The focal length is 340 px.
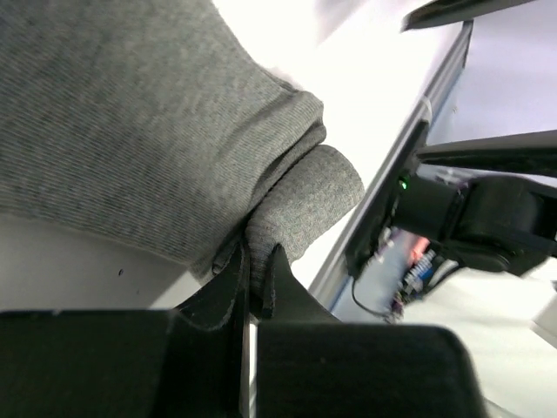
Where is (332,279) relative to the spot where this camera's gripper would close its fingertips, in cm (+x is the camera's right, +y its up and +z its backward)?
(5.8, -4.6, -17.1)

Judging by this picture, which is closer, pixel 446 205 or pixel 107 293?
pixel 107 293

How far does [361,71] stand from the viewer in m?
0.223

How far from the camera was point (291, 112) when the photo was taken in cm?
14.2

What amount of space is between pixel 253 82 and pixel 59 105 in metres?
0.068

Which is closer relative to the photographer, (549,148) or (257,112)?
(549,148)

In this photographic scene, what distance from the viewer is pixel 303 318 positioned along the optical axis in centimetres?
7.4

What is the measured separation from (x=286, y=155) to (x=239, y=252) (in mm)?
49

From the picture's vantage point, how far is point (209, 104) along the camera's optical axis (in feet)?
0.375

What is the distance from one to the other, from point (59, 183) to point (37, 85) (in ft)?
0.076

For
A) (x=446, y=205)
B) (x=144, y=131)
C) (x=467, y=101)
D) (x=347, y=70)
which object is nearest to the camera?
(x=144, y=131)

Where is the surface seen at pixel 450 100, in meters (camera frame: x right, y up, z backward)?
(0.267, 0.170, -0.520)

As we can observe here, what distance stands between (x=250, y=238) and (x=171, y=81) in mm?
67

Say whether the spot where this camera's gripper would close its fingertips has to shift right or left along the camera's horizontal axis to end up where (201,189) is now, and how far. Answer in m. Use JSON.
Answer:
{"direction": "left", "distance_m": 0.021}

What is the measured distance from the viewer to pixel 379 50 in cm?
23.4

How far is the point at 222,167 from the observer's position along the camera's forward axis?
0.126 metres

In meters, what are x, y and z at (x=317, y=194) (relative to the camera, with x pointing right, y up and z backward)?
(0.017, 0.007, -0.148)

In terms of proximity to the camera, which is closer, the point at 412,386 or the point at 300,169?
the point at 412,386

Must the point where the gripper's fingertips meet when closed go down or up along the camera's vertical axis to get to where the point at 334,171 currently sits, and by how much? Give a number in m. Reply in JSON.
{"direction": "up", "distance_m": 0.035}

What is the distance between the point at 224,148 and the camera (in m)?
0.126

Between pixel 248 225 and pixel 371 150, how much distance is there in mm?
186

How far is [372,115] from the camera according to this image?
0.266 meters

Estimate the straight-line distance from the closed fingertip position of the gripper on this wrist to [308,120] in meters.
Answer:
0.061

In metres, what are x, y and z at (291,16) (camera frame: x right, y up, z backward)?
(0.006, 0.082, -0.143)

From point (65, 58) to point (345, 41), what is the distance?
153 millimetres

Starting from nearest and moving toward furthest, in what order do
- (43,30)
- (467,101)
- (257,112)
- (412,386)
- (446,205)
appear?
(412,386)
(43,30)
(257,112)
(446,205)
(467,101)

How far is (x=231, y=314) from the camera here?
0.076m
